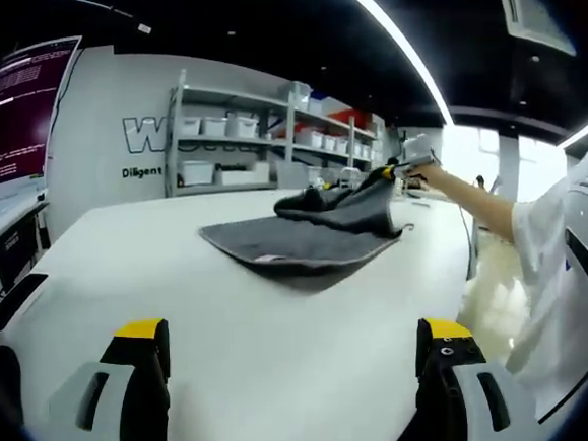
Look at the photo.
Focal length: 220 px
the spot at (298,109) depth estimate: 283 cm.
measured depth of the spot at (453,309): 19 cm.
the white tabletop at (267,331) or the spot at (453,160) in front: The white tabletop at (267,331).
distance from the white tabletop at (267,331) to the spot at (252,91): 352 cm.
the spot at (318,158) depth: 418 cm.
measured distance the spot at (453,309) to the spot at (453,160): 640 cm.
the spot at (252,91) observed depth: 291 cm.
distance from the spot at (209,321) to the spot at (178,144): 281 cm.
